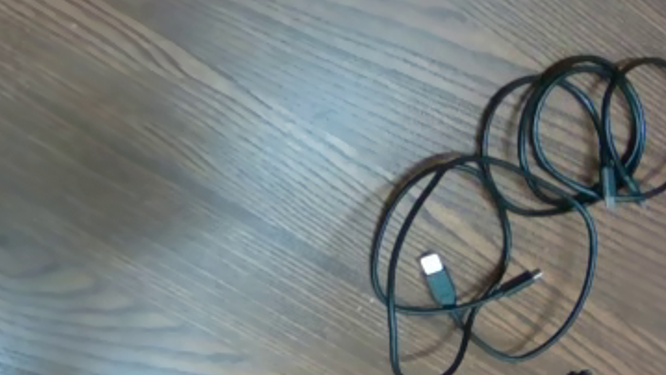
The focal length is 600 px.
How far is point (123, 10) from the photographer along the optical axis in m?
0.373

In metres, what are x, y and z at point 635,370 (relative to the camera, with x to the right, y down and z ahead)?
(0.239, 0.146, 0.502)

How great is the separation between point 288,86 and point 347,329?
7.00 inches

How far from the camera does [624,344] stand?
49.6 cm

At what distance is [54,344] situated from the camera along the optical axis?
1.267 ft

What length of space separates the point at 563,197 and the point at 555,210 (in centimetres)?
1.1

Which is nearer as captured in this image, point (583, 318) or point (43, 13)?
point (43, 13)

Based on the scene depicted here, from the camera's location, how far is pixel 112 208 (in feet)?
1.264

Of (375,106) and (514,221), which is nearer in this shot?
(375,106)

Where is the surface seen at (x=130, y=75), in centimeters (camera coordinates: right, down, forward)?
(-13.1, -7.2, 37.9)

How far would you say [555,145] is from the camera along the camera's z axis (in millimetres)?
460

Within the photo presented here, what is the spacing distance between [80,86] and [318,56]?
0.156 m

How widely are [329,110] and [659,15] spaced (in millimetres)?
258

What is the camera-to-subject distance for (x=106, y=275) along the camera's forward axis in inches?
15.34

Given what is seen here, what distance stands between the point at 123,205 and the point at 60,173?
0.147 ft

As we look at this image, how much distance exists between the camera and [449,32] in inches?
16.89

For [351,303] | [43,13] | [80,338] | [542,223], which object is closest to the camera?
[43,13]

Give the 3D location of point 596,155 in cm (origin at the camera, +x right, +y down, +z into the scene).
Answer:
(19.4, -2.4, 46.9)

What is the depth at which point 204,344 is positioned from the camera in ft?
1.351

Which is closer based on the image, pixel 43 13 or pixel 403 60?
pixel 43 13

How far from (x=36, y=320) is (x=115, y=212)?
0.295 ft

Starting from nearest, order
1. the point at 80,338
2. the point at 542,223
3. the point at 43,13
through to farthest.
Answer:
the point at 43,13, the point at 80,338, the point at 542,223

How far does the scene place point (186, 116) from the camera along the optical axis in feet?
1.281
